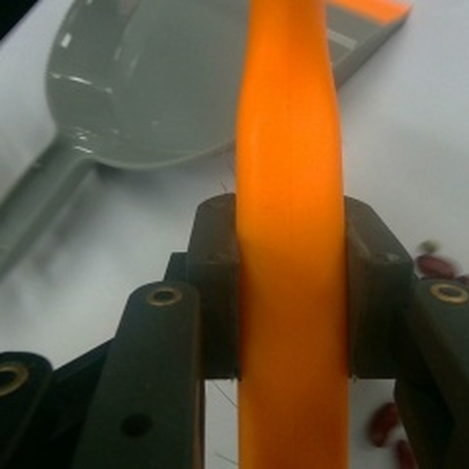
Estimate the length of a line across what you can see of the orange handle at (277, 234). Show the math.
Real size ≈ 1.8 cm
Edges: (239, 234), (342, 234)
Size in the image = 342 − 239 = 103 px
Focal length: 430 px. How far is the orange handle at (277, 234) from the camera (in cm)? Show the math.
Distance = focal length × real size ÷ size in the image = 430 × 1.8 ÷ 103 = 7.5 cm
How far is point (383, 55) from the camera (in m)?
0.195
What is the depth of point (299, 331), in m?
0.070
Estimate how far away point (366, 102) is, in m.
0.192
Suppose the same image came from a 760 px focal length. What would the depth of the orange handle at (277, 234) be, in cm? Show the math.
Distance = focal length × real size ÷ size in the image = 760 × 1.8 ÷ 103 = 13.3 cm
